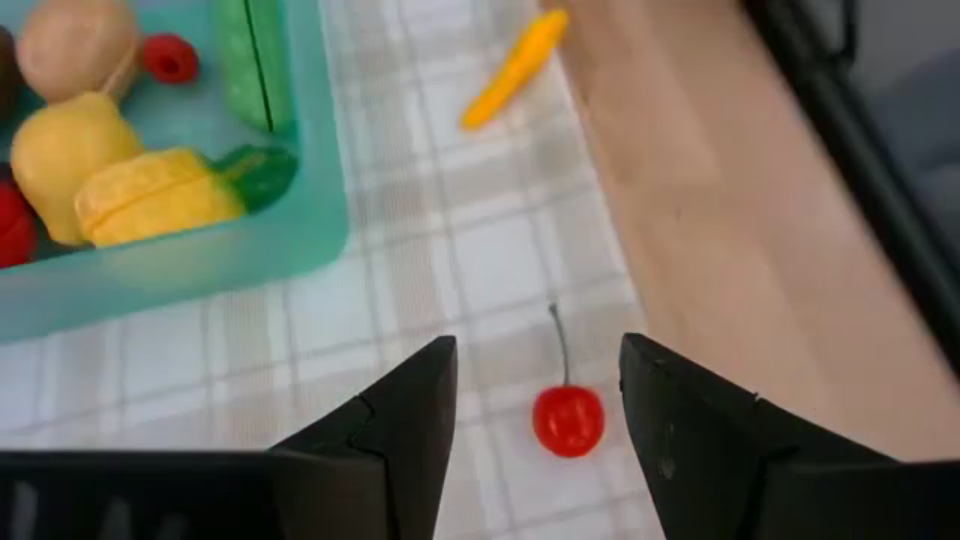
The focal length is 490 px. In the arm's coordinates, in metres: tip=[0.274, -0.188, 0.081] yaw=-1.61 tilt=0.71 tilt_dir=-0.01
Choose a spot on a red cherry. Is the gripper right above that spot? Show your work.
Red cherry: pixel (567, 407)
Spot straight below the gripper: (518, 400)
Error right in the picture ≈ 0.016 m
Error up in the picture ≈ -0.004 m
Picture right, in the arm's axes = (cos(yaw), sin(yaw)) = (cos(-1.61), sin(-1.61)) = (-0.039, -0.999)
Picture up, in the arm's axes = (-sin(yaw), cos(yaw)) = (0.999, -0.039)
Move = error right × picture right + error up × picture up = 0.016 × (-0.039, -0.999) + (-0.004) × (0.999, -0.039) = (-0.005, -0.016) m
Goal = tip + move = (0.274, -0.188) + (-0.005, -0.016) = (0.269, -0.204) m
Distance to move = √((-0.005)² + (-0.016)²) = 0.017 m
Lined up (within 0.02 m)? 0.017 < 0.02, so yes
